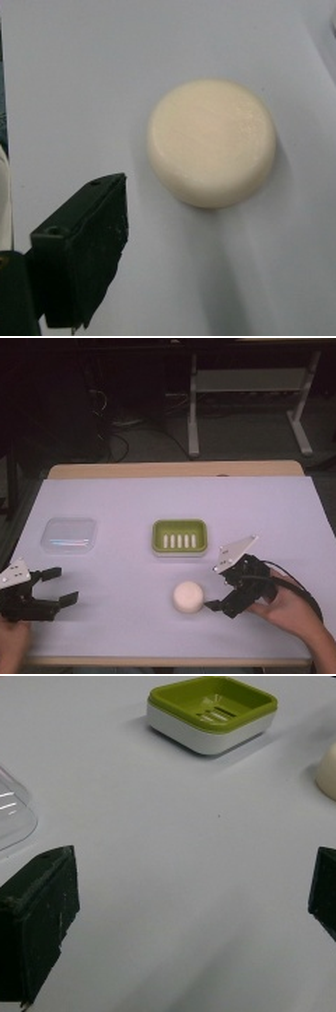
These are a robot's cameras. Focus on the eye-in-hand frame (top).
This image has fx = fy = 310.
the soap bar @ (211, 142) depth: 14.1 cm
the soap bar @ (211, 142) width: 6.2 cm
